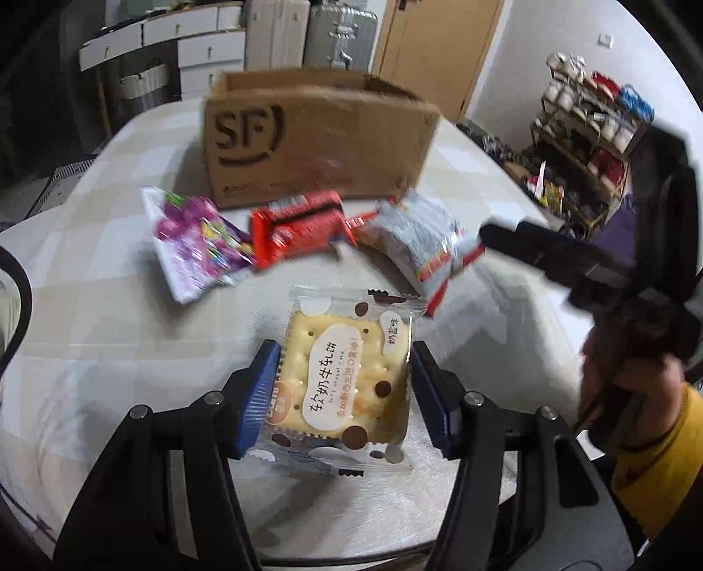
How much is the distance from the cardboard box located at <281, 133> to the red pack located at <298, 225> (centimetres)? No need to be exact.
approximately 8cm
how long the red pack is (centimetres)? No need to be exact.
approximately 7cm
